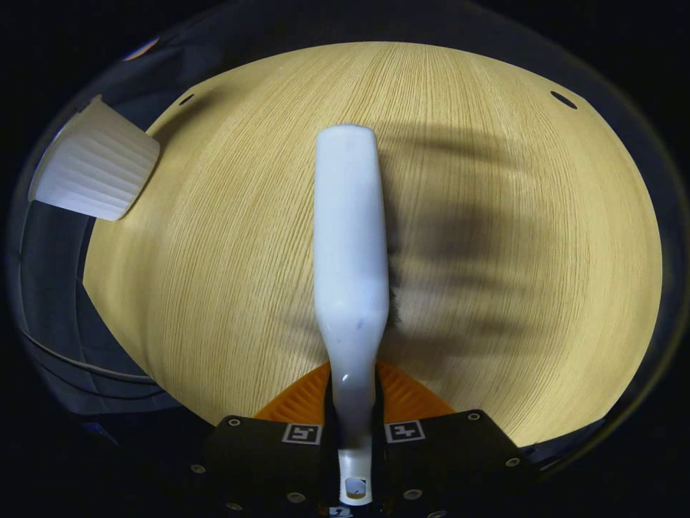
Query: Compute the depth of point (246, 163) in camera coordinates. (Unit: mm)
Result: Depth: 195 mm.
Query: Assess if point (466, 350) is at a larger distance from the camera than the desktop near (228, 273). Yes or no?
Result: No
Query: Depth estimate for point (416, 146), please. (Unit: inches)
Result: Point (416, 146) sits about 6.6 in away.
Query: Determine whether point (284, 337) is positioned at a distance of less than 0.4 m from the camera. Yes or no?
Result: Yes
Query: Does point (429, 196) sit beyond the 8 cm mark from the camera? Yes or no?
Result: Yes
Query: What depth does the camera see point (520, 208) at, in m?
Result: Its depth is about 0.142 m.
